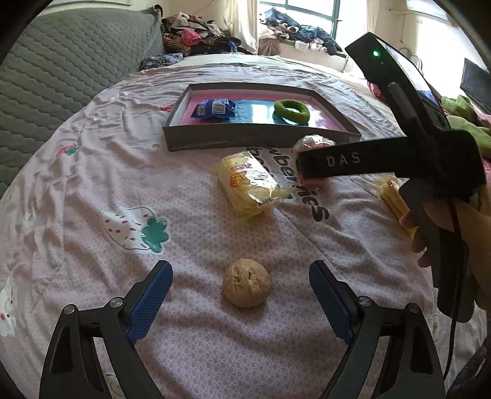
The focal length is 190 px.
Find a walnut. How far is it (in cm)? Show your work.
Location: (247, 283)
Edges: (222, 283), (271, 283)
Size in the image = 271 - 222 = 49 px
True size ≈ 3.2 cm
Distance = focal length * true size / size in the image = 190 * 3.2 / 49 = 12.4 cm
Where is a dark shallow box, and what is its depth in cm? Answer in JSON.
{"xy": [245, 138], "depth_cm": 24.6}
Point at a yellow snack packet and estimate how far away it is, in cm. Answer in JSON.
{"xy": [252, 184], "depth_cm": 16.2}
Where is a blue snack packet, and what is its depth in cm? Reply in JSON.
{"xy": [213, 108], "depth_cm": 27.4}
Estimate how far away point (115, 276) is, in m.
0.12
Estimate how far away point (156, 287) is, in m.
0.09
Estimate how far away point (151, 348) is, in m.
0.09
